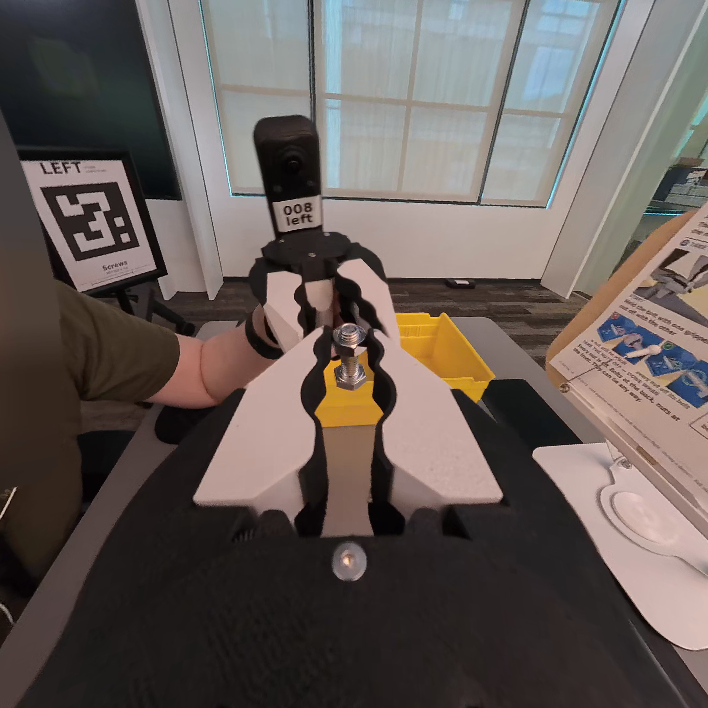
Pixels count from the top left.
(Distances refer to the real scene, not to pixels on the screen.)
How far would I have to move to get from point column 637, row 34 to point column 280, row 436 in a straight line?
Answer: 12.8 feet
Going by depth from the camera, is point column 261, row 494 the nearer one relative to point column 240, row 141? Return a boolean.
Answer: true
How far is point column 553, row 370 from where the picture was taken?
Answer: 1.3 feet
